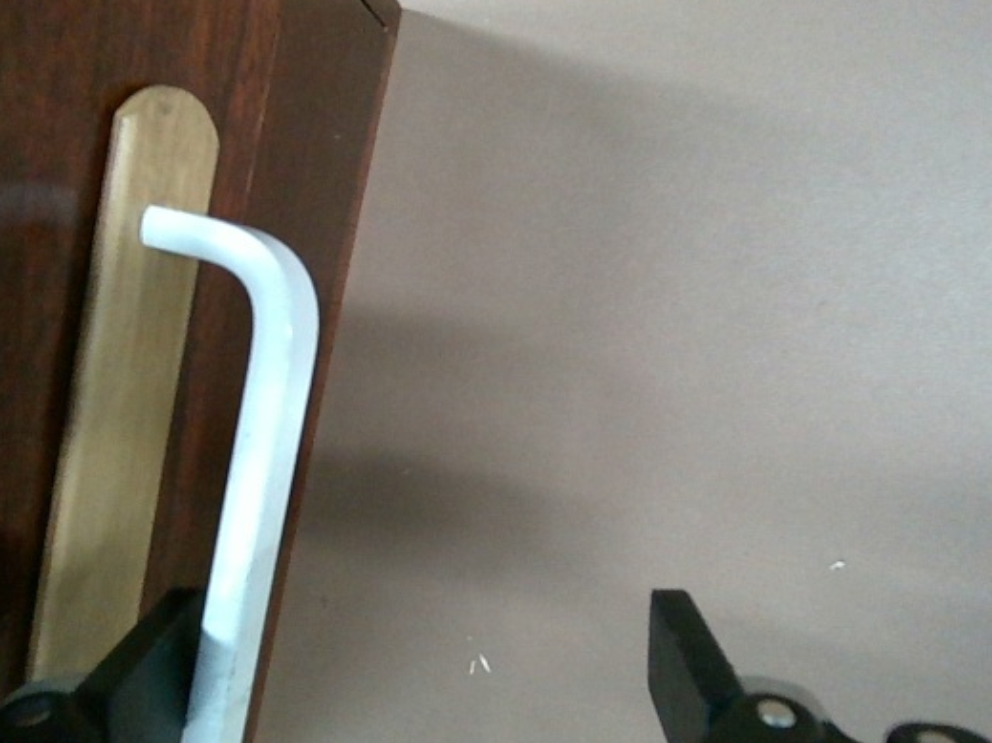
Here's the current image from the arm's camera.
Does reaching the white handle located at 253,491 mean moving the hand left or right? Left.
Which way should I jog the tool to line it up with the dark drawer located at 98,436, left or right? Left.
